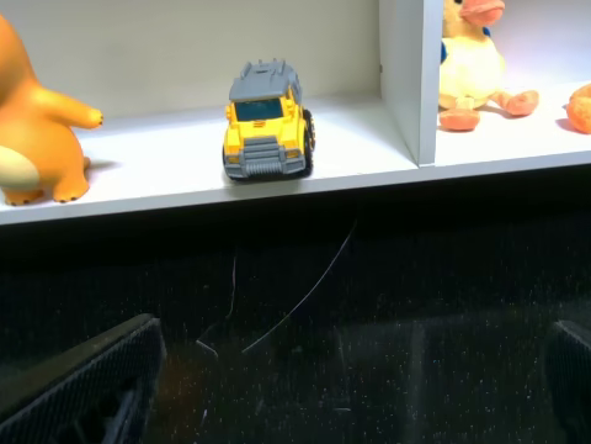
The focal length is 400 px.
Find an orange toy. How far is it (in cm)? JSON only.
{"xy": [10, 117], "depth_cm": 26.6}
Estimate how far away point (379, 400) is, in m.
0.250
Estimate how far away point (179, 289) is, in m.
0.352
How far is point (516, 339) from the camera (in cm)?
27.9
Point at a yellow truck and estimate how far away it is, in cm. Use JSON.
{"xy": [267, 121], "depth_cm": 25.4}
